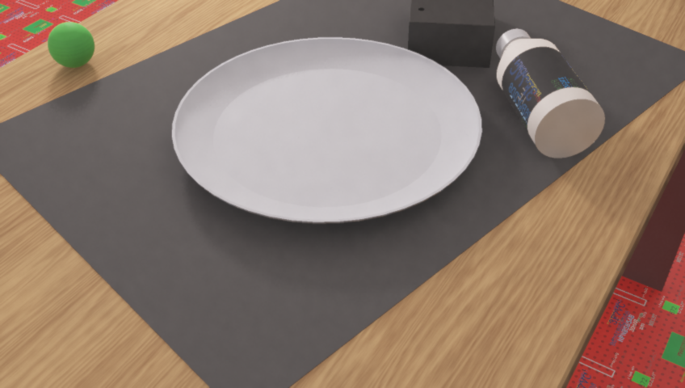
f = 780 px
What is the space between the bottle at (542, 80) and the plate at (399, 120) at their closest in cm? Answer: 2.6
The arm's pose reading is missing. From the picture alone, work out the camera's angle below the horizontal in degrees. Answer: 42
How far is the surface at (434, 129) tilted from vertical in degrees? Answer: 90
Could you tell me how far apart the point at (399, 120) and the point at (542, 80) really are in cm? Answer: 11.6
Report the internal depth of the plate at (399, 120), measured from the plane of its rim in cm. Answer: 1.4
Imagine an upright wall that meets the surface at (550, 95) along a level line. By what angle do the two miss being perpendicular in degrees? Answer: 31
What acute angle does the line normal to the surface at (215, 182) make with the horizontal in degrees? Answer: 68
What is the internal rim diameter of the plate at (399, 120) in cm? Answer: 23.6
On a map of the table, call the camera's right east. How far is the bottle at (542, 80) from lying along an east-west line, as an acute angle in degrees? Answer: 80
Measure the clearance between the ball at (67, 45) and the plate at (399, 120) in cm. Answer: 11.4
